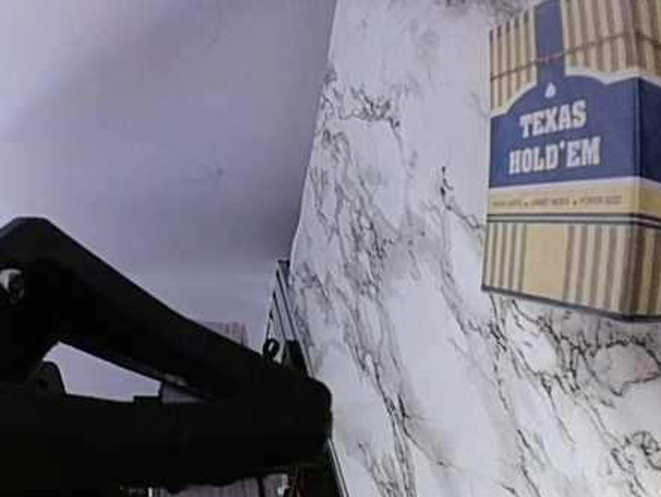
**Question:** Which object has the greater depth, the surface at x=549, y=27 or the surface at x=483, y=397? Reply in plain English.
**Answer:** The surface at x=483, y=397.

**Question:** Can you tell how far the surface at x=549, y=15 is from the camera? Reply in plain English.
**Answer:** Its depth is about 0.134 m.

**Question:** what's the real distance the surface at x=426, y=394 to the surface at x=109, y=419
Reply in plain English.
**Answer:** They're about 0.186 m apart.

**Question:** Judge whether the surface at x=109, y=419 lies more than 0.1 m away from the camera. Return a boolean.
**Answer:** false

**Question:** Work out whether the surface at x=286, y=95 or the surface at x=509, y=452 is the more distant one. Reply in plain English.
**Answer:** The surface at x=286, y=95 is farther.

**Question:** Estimate the distance that separates the surface at x=509, y=452 and the surface at x=286, y=95. Reply in plain English.
**Answer:** It comes to 0.403 m.

**Question:** distance from the surface at x=549, y=27 to the surface at x=549, y=15? Reply in plain English.
**Answer:** 0.004 m or so.

**Question:** How far into the scene is the surface at x=426, y=394, counting from the camera? Reply in plain English.
**Answer:** Looks like 0.236 m.

